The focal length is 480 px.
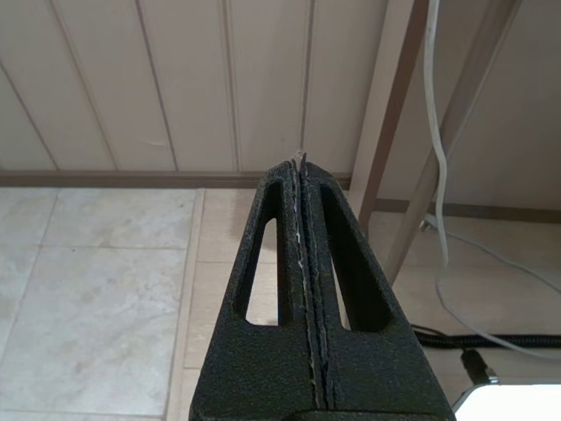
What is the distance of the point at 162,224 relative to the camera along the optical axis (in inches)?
36.84

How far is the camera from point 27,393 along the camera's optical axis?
2.467ft

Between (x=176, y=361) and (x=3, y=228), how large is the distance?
0.453m

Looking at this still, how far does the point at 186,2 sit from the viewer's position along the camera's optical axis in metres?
0.657

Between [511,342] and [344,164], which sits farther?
[344,164]

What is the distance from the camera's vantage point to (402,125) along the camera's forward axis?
778 millimetres

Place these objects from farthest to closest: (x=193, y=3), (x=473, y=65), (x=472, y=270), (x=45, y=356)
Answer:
(x=472, y=270), (x=45, y=356), (x=193, y=3), (x=473, y=65)

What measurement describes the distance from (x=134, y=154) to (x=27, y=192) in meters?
0.253

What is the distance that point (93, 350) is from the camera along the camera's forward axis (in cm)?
79.2

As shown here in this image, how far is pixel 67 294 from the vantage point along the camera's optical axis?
33.37 inches

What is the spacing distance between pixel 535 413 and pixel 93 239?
76.1 cm

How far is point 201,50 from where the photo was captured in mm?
724

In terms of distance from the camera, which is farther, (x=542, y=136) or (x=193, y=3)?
(x=542, y=136)

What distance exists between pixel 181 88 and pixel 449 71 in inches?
16.39

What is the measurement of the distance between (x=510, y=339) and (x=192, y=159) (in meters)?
0.650

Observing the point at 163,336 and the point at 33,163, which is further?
the point at 33,163

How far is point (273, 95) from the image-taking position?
0.802 m

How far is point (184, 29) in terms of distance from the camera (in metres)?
0.693

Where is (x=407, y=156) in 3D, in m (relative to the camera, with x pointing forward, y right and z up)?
(0.847, 0.222, 0.095)

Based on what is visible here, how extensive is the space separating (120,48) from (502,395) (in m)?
0.693

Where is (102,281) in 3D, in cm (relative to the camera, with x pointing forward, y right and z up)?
(86.5, -32.7, -12.9)

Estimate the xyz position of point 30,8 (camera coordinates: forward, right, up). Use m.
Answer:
(0.655, -0.360, 0.290)

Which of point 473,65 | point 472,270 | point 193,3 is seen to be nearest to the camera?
point 473,65
